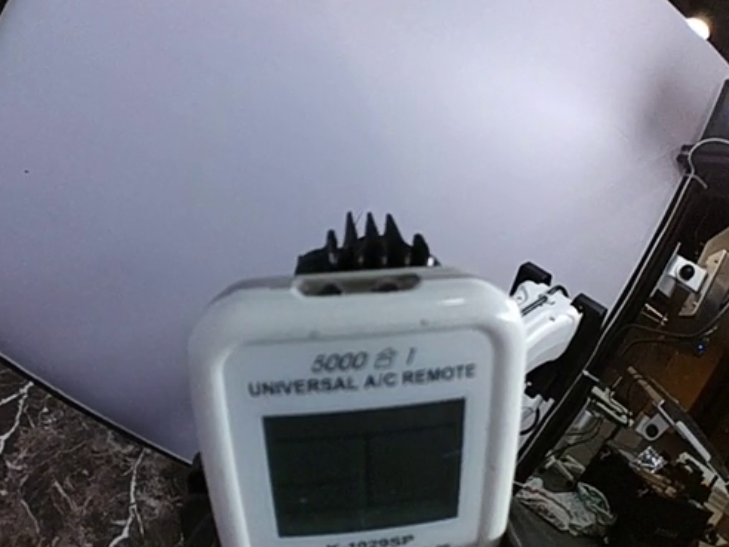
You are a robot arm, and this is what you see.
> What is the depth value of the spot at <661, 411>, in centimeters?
The camera is 74 cm from the spot at <661, 411>.
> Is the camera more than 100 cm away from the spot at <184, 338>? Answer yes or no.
No.
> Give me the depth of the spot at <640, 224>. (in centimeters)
About 68 cm.
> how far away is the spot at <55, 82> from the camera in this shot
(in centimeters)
Roughly 55 cm.
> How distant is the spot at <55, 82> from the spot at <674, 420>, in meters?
About 0.97 m apart.
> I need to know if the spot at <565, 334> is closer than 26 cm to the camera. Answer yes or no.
No.
